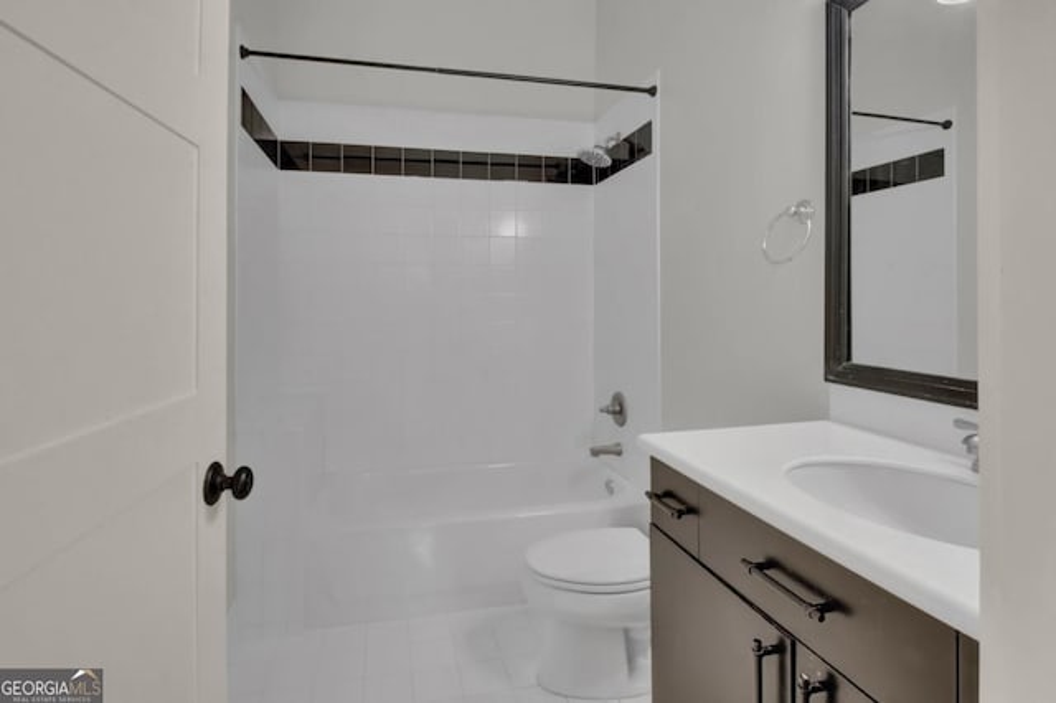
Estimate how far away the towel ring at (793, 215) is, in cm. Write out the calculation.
Opposite edges: (763, 258), (814, 207)
Physical span ≈ 18.8 cm
Span in pixels = √((814 − 763)² + (258 − 207)²) = 72 px
Focal length ≈ 580 px
Distance = focal length × physical span ÷ span in pixels = 580 × 18.8 ÷ 72 = 151.4 cm
